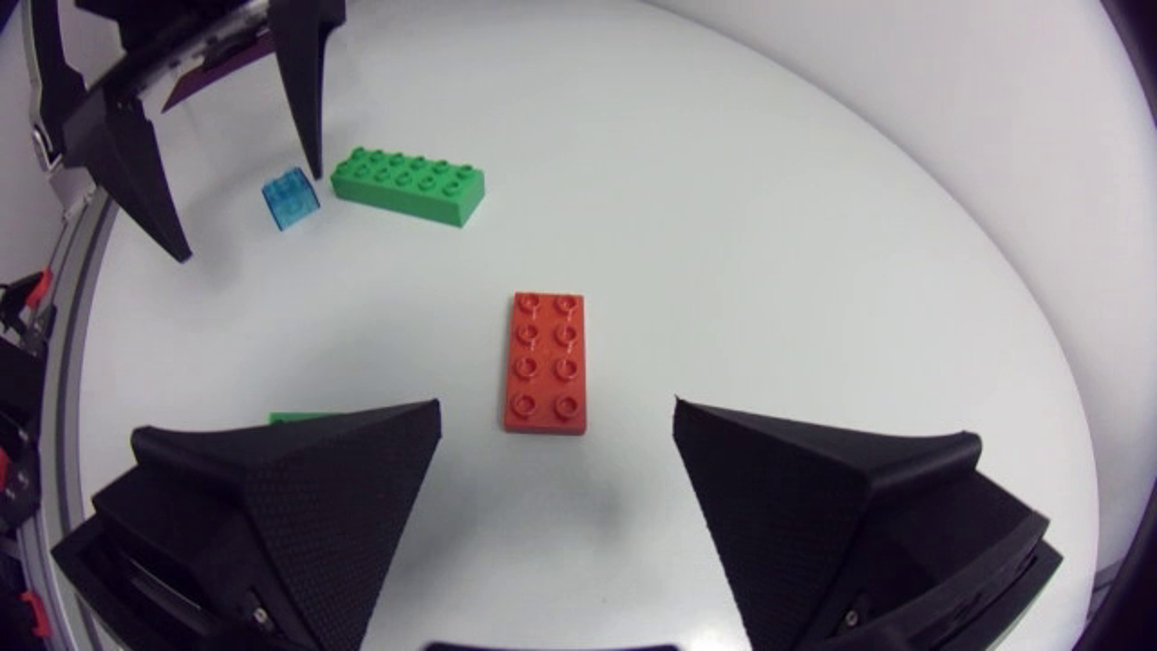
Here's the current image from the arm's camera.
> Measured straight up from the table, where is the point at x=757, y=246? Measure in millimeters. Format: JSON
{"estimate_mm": 0}
